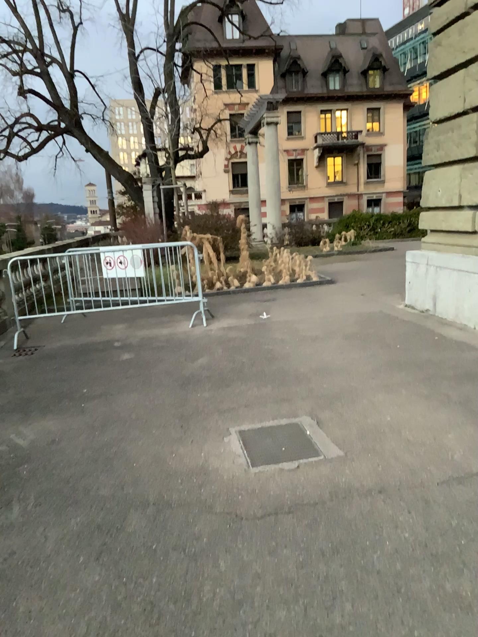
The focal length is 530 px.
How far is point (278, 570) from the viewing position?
84.0 inches

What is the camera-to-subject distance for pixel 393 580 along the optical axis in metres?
2.02

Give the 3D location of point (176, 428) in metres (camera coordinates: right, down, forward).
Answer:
(-0.43, 0.82, 3.70)

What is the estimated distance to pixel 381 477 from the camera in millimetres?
2770

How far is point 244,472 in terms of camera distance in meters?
2.97

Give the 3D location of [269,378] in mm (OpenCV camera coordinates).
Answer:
(270, 583, 4613)

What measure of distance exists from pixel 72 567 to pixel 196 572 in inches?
22.0

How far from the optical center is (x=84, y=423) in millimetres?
3945

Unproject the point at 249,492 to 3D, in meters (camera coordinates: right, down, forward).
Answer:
(0.06, 0.94, 2.75)

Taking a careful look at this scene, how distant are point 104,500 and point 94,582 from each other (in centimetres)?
67

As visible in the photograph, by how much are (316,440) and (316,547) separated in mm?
1068

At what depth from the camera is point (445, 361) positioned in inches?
182

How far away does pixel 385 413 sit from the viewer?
3.60 meters

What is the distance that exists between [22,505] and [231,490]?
1.14m

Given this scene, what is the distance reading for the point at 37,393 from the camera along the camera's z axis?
477 cm

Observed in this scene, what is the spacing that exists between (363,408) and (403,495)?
118cm

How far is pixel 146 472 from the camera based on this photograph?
121 inches
